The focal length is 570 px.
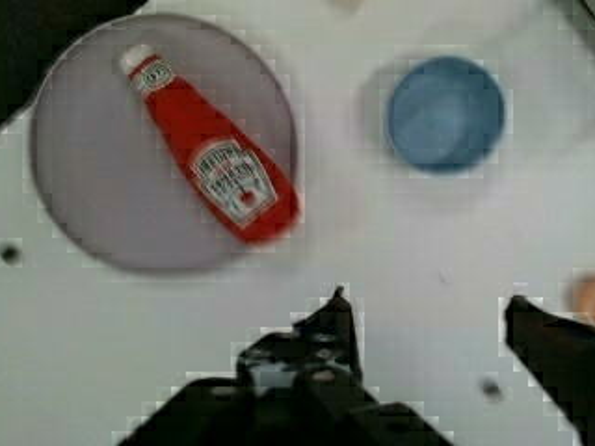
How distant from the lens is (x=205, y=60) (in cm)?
55.0

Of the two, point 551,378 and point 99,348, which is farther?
point 99,348

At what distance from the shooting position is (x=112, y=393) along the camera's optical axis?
0.557 m

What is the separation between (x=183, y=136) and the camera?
0.506 meters

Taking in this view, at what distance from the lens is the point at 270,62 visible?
0.552 m

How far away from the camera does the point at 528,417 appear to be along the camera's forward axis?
53.9 centimetres

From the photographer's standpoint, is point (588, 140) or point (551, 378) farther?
point (588, 140)

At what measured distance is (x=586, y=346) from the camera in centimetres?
13.4

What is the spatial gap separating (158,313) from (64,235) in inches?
4.65

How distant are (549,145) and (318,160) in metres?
0.224

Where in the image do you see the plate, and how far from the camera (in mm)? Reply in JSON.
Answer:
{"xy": [86, 147], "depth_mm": 556}

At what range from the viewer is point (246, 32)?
1.816 ft

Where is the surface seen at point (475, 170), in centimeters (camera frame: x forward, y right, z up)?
(55.2, 17.3, 5.2)

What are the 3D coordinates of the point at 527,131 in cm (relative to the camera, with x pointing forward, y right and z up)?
(55.0, 22.4, 9.0)

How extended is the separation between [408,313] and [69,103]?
1.244 feet

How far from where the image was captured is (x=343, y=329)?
137 millimetres

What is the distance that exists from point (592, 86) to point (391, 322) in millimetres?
301
